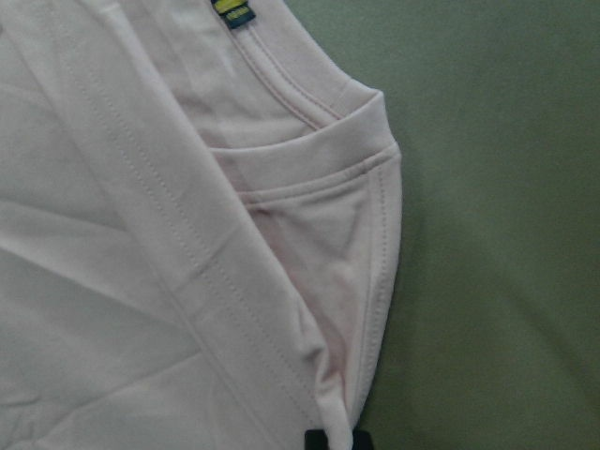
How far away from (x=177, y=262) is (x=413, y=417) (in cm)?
9.8

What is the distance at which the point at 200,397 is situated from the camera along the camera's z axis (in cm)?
15.2

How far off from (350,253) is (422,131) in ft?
0.167

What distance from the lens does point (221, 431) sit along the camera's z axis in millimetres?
151

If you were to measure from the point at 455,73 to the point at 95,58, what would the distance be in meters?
0.132

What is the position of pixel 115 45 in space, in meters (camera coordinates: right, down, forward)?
(-0.069, -0.066, 0.160)

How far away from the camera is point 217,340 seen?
0.152 metres

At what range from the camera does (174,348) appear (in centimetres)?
15.3

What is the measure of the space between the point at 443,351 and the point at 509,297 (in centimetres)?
2.9

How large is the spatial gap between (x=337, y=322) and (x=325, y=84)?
85 millimetres

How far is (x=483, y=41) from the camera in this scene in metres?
0.156

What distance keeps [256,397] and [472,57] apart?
143mm

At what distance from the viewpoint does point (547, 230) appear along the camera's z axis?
0.493 ft

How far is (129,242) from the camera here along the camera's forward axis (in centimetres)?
15.7

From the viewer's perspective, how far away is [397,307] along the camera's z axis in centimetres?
15.2

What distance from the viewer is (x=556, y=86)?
0.504 feet

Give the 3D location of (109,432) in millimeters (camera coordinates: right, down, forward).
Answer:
(-68, 74, 153)

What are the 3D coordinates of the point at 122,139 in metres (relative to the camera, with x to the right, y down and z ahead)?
(-0.065, -0.031, 0.158)
